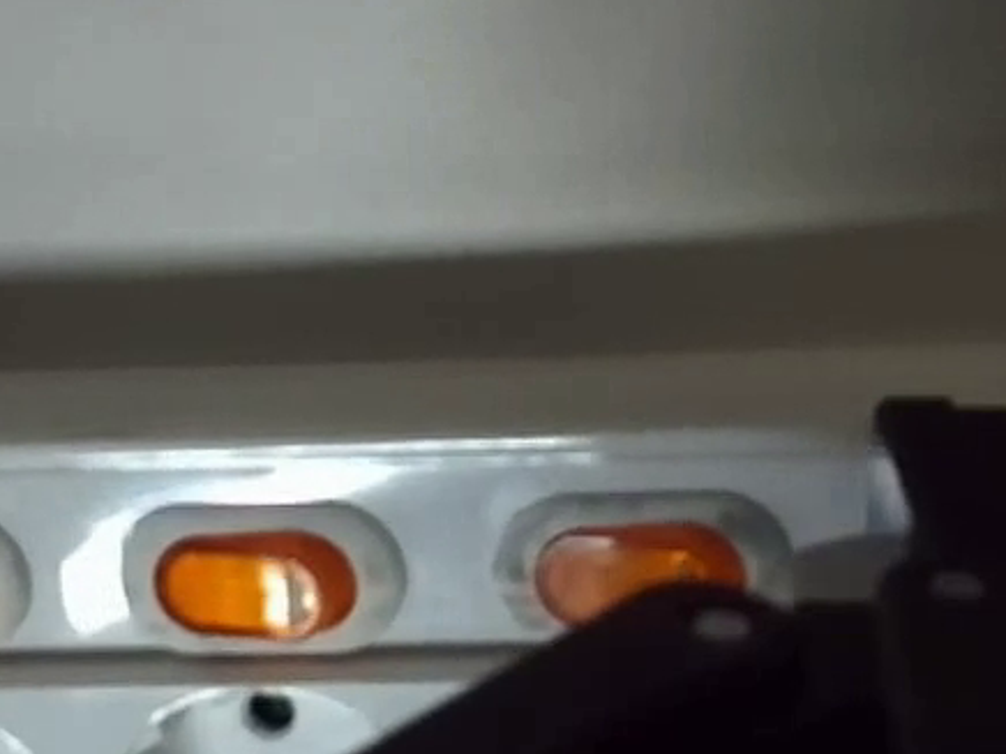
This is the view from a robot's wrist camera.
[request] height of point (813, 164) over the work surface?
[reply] 0.0 centimeters.
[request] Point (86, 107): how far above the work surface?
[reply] 0.0 centimeters.
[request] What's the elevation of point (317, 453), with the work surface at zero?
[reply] 3.5 centimeters.
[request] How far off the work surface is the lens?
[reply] 20.1 centimeters.
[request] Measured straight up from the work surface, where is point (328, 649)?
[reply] 3.5 centimeters.
